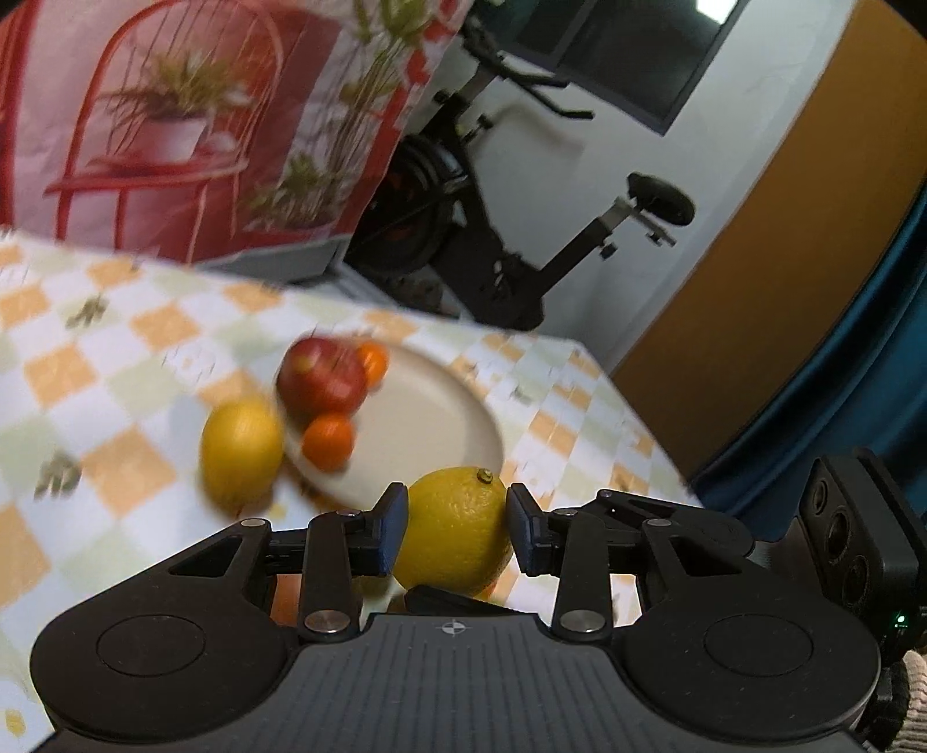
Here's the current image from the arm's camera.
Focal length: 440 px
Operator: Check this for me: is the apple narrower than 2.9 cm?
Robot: nope
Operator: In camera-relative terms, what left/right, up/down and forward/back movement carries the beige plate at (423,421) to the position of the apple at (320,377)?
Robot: 6.5 cm left, 3.6 cm up and 9.2 cm back
